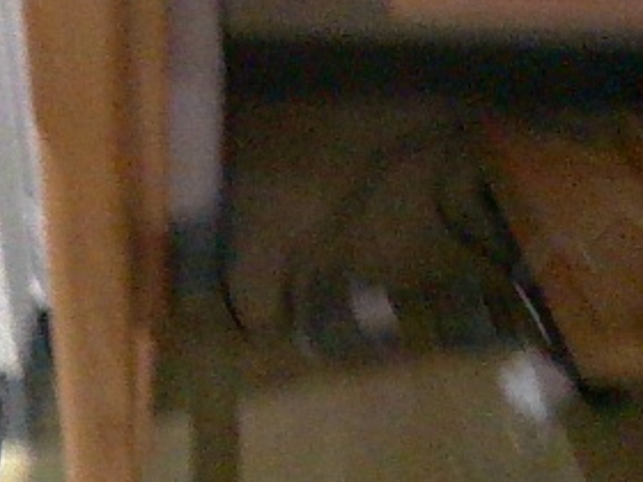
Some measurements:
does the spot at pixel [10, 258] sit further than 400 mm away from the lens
Yep.

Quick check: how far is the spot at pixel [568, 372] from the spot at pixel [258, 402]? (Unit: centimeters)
~35.7 cm.

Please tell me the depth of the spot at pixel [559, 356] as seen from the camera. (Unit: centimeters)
~108.1 cm.

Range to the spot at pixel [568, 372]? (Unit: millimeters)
~1061 mm.

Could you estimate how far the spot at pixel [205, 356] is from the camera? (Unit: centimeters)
~103.2 cm.

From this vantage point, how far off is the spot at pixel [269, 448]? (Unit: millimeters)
~940 mm.

